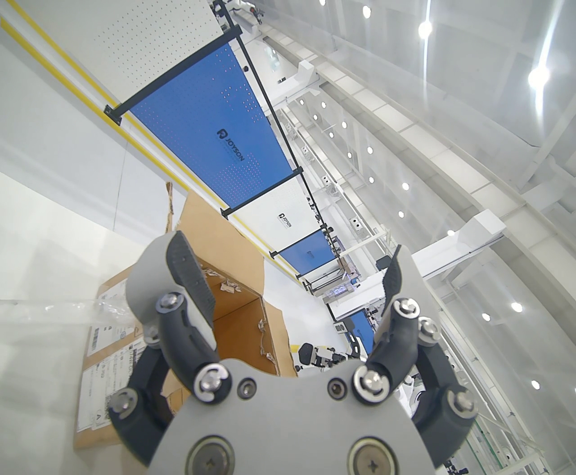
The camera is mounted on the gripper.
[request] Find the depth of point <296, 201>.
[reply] roughly 3.08 metres
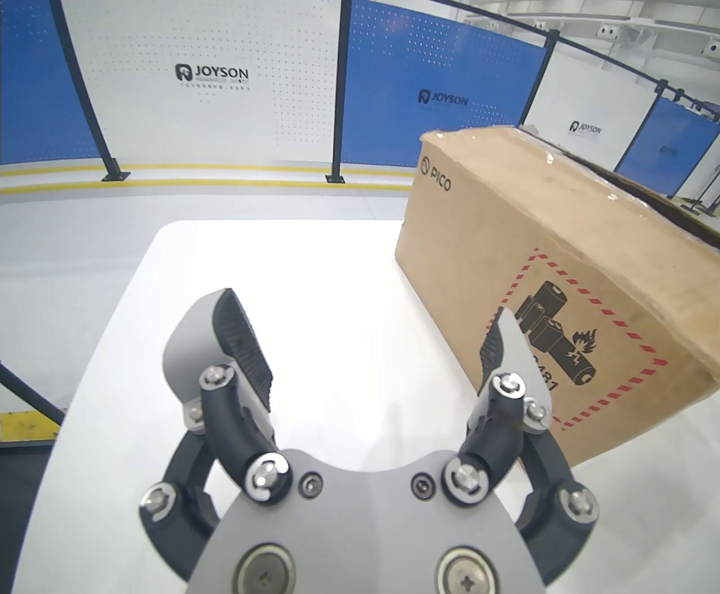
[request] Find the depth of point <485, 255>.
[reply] roughly 0.22 metres
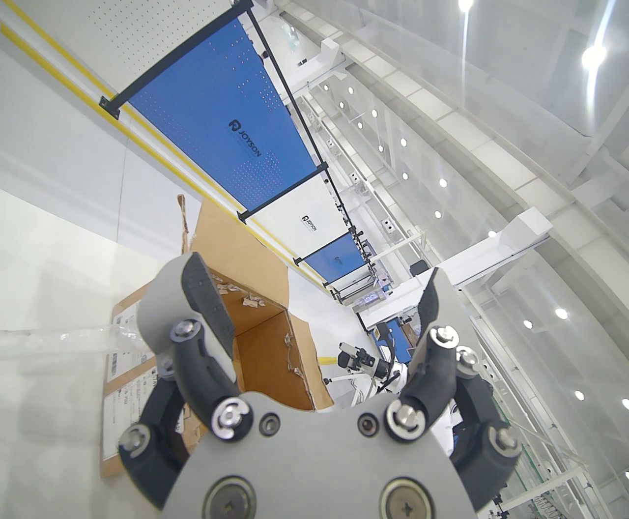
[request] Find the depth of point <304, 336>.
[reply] roughly 0.62 metres
